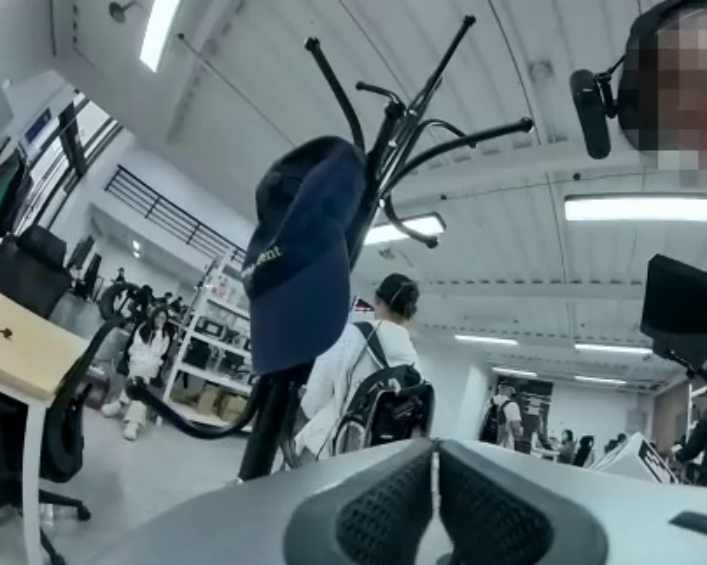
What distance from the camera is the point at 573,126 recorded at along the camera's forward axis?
120.6 centimetres

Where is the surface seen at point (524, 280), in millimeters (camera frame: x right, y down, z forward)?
(2139, -65, 2915)

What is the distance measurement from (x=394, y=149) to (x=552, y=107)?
164.7 cm

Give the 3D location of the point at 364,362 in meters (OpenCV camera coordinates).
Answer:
(0.032, 0.278, 0.904)

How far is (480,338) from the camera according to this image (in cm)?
411.6

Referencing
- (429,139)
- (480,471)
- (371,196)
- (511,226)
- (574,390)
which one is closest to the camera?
(480,471)

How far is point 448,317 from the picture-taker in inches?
185.07

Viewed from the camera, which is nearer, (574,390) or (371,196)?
(371,196)

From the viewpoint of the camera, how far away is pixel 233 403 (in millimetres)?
2984

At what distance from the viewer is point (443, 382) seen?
15.042 ft

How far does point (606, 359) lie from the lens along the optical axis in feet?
10.548

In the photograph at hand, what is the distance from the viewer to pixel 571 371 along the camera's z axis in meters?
3.674

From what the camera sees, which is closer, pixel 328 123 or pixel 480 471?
pixel 480 471

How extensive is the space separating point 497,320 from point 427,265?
1.859 m

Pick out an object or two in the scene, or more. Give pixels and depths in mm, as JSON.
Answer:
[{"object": "cap", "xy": [301, 263], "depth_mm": 259}]

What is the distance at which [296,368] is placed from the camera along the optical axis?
25.8 centimetres

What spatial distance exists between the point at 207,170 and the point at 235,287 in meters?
1.643

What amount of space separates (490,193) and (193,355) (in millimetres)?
3413
